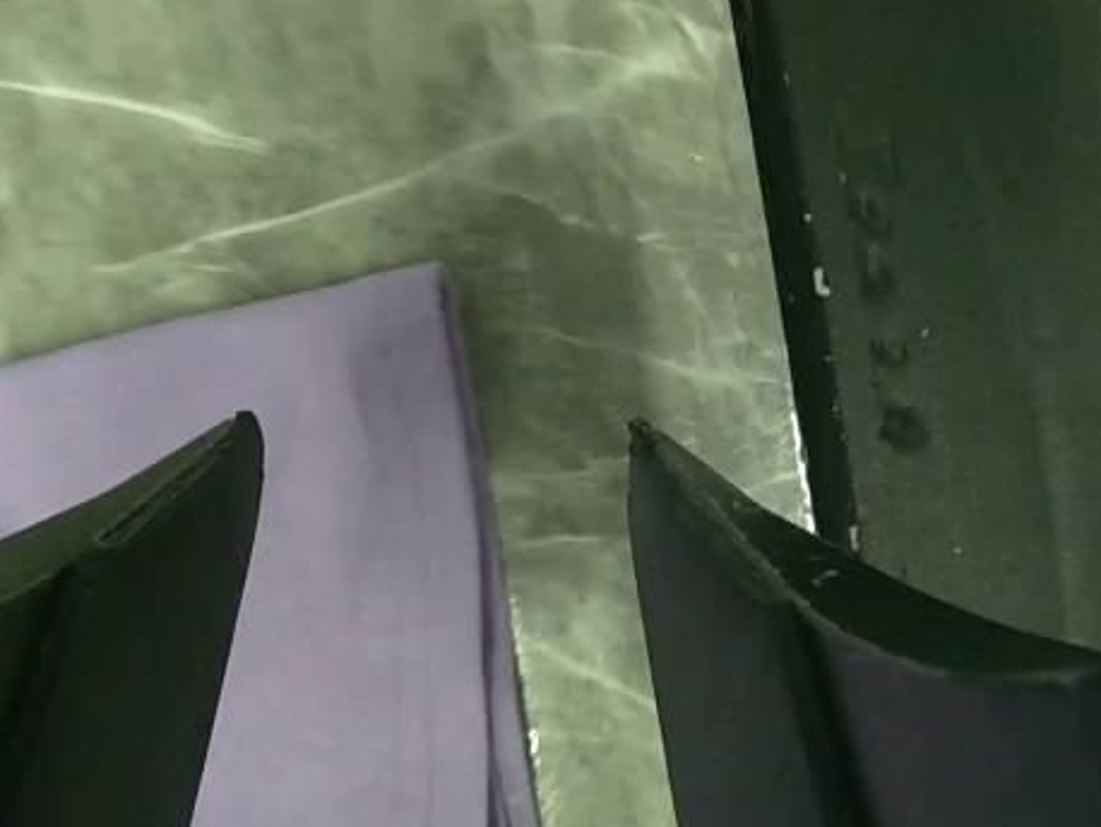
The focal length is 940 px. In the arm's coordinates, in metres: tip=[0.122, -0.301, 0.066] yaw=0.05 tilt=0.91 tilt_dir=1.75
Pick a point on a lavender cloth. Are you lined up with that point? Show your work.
Lavender cloth: pixel (369, 775)
Where the gripper would land, going straight down: (495, 422)
Gap right in the image ≈ -0.028 m
Gap up in the image ≈ -0.079 m
Image right, in the arm's axes = (cos(yaw), sin(yaw)) = (cos(0.05), sin(0.05)) = (0.999, 0.050)
Image up, in the arm's axes = (-sin(yaw), cos(yaw)) = (-0.050, 0.999)
Move = gap right · image right + gap up · image up = -0.028 · (0.999, 0.050) + (-0.079) · (-0.050, 0.999) = (-0.024, -0.080) m
Goal = tip + move = (0.122, -0.301) + (-0.024, -0.080) = (0.098, -0.381) m
Length of the move = √((-0.024)² + (-0.080)²) = 0.084 m
Lined up (within 0.02 m)? 0.084 ≥ 0.02, so no
